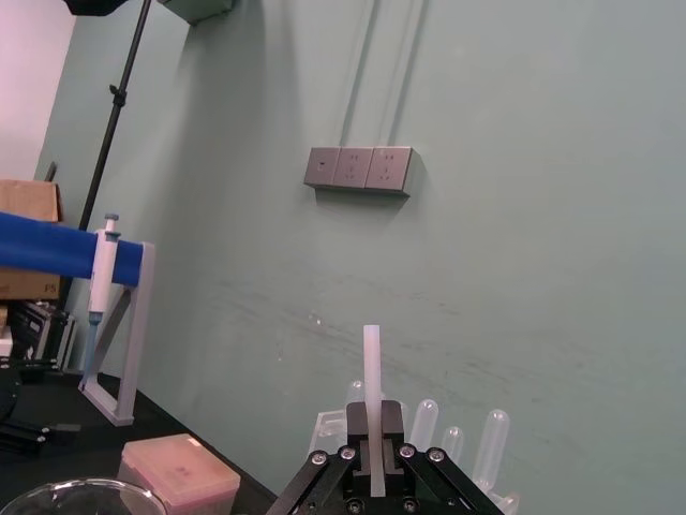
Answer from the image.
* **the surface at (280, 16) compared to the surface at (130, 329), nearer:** surface at (130, 329)
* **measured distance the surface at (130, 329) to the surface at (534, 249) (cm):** 65
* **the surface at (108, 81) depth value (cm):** 187
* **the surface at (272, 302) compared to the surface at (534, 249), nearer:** surface at (534, 249)
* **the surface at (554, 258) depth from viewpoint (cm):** 65
